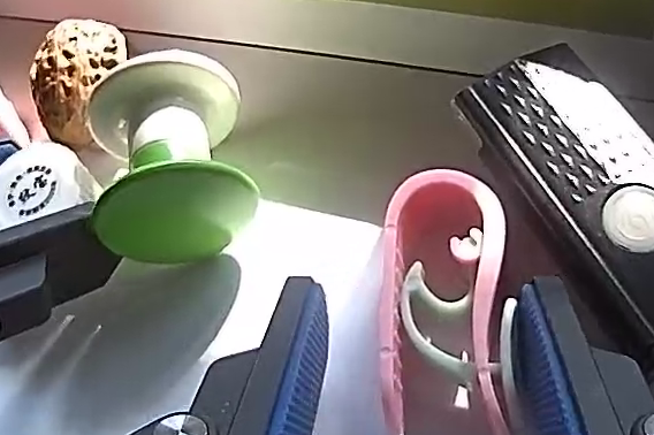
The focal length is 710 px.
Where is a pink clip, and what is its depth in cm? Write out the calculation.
Position in the image: (443, 227)
Opposite edges: (381, 307), (496, 307)
Size in pixels = 496 - 381 = 115 px
Actual size: about 1.9 cm
Depth = focal length * actual size / size in pixels = 710 * 1.9 / 115 = 11.7 cm
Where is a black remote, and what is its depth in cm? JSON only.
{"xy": [648, 252], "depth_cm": 11.3}
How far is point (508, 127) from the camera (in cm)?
13.1
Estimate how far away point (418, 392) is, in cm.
12.3
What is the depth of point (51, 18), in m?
0.193
